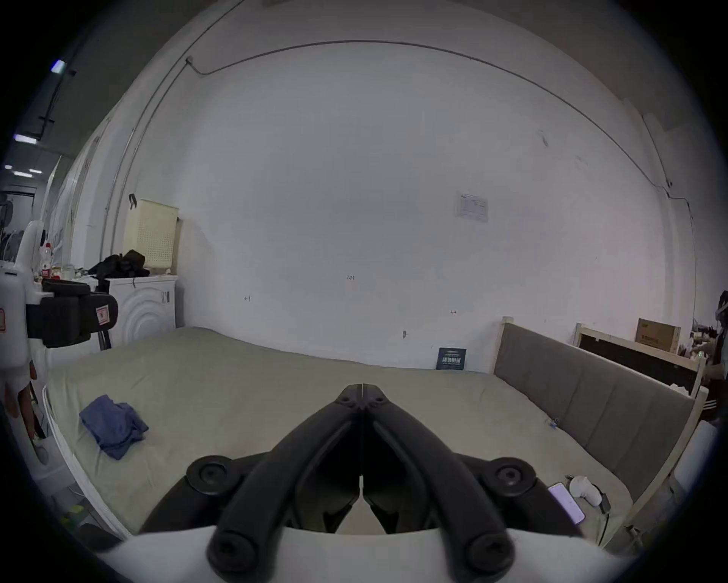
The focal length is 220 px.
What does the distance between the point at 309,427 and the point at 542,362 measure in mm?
1027

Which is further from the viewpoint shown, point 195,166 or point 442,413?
point 195,166

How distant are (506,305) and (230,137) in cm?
227.8

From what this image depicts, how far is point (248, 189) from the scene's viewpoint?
1173 millimetres

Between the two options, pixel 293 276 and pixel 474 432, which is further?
pixel 293 276

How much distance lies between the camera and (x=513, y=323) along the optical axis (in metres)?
1.085

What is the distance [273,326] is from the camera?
121.8 centimetres

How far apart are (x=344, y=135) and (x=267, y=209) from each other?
67.0cm

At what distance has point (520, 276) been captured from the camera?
1147mm

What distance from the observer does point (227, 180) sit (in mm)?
1176

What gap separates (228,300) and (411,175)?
1387mm

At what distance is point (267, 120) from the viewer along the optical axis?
112.3 cm

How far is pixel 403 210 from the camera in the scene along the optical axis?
3.790ft

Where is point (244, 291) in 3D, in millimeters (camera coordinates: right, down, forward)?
(-748, -4, 1219)

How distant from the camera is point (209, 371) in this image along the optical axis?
0.725m

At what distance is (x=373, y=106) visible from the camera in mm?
1099

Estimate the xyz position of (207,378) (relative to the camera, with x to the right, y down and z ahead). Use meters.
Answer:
(-0.622, 0.345, 0.664)

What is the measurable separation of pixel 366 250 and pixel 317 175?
548 millimetres

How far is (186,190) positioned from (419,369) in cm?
212.2

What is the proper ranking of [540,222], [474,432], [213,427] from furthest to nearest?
[540,222] > [474,432] > [213,427]

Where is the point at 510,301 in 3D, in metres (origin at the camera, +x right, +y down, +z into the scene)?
(0.919, 0.058, 1.159)

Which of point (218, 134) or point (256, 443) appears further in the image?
point (218, 134)

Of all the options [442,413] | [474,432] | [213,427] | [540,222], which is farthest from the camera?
[540,222]
